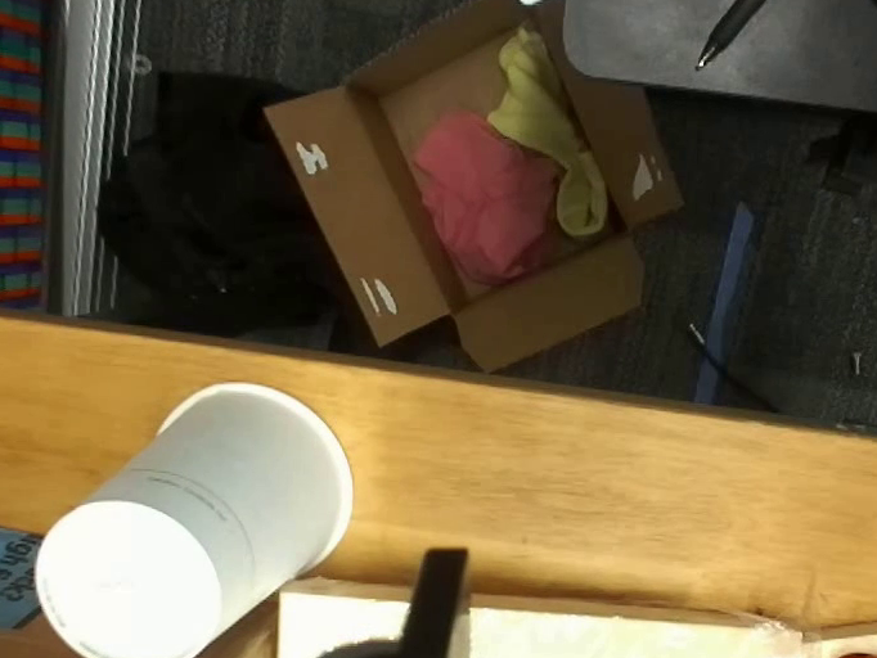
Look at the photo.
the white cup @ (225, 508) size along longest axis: 129 mm
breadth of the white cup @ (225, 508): 65 mm
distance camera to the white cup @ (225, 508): 314 mm
